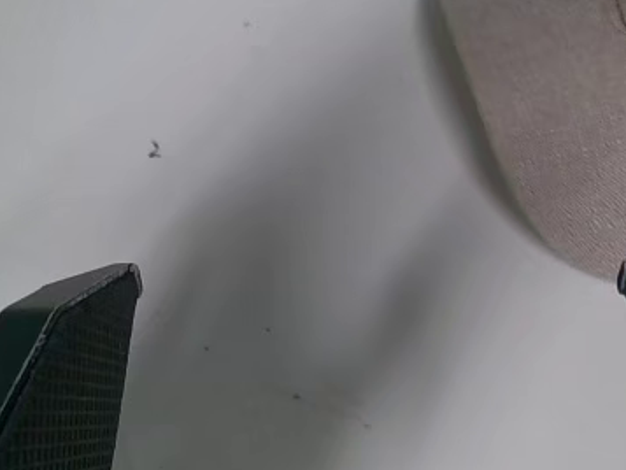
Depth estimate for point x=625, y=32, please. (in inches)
~7.6 in

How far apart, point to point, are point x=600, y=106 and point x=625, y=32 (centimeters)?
~2.2 cm

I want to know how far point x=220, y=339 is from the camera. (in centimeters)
~19.6 cm

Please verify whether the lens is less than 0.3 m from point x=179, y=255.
Yes

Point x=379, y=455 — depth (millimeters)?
~192 mm

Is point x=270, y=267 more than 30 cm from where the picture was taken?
No

